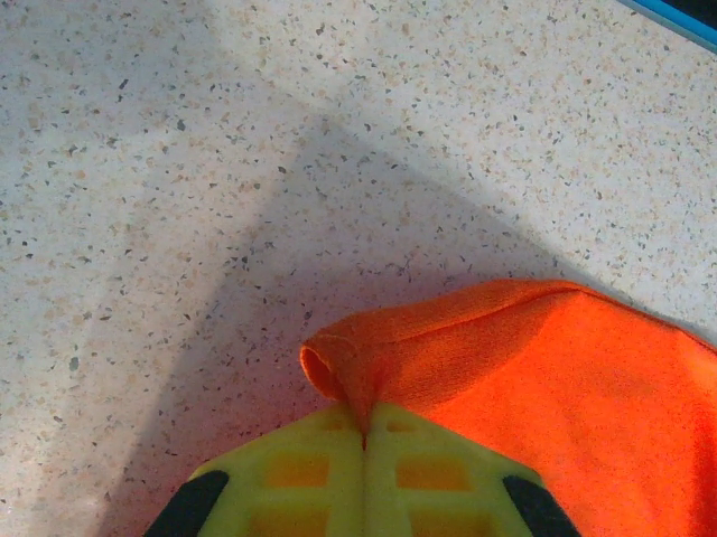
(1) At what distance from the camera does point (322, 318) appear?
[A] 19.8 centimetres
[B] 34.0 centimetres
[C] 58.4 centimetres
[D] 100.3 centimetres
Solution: [A]
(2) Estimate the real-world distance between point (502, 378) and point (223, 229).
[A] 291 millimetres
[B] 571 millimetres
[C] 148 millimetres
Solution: [C]
